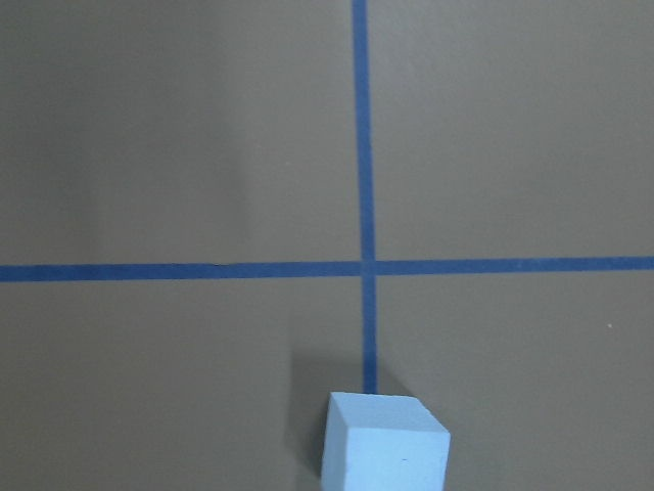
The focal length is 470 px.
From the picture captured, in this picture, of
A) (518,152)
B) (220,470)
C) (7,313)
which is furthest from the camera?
(518,152)

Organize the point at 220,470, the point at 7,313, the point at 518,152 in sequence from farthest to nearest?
the point at 518,152, the point at 220,470, the point at 7,313

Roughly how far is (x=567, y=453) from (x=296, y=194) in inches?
10.64

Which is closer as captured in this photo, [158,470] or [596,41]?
[158,470]

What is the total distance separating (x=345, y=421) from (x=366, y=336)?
2.73 inches

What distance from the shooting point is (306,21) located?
0.988ft

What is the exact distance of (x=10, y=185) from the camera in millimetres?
280

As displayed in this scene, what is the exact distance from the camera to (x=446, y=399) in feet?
1.076

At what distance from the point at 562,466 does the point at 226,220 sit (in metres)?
0.297

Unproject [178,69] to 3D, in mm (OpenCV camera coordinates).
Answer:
(-91, -110, 291)

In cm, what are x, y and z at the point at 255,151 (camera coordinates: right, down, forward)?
(-4.5, -6.1, 30.1)

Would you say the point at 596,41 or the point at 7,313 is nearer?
the point at 7,313

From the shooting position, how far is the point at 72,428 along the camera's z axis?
0.292 meters

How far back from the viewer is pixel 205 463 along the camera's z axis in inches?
12.02

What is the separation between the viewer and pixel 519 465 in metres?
0.338

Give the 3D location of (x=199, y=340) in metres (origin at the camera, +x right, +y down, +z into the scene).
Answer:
(-0.081, 0.059, 0.301)

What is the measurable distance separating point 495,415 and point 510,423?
1.3cm

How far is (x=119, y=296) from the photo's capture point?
0.293 metres

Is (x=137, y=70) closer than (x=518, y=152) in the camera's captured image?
Yes

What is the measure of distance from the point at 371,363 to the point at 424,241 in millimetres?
89

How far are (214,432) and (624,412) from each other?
29.6cm

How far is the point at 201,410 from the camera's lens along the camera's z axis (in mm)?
303

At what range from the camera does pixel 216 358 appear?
11.94 inches
